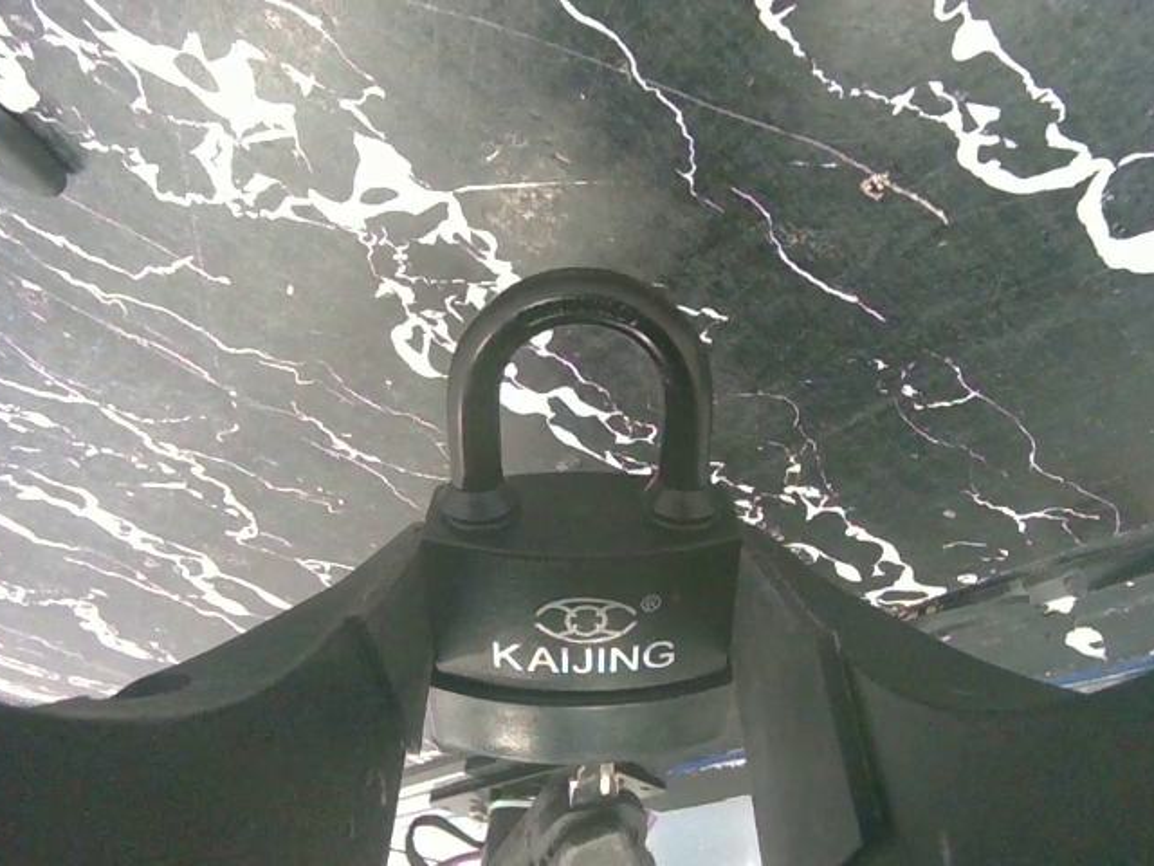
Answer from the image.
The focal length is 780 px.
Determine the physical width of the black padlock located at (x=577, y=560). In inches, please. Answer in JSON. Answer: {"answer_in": 2.1}
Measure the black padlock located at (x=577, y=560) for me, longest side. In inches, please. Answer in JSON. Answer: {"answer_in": 3.4}
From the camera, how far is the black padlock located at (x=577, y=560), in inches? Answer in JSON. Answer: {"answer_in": 5.0}
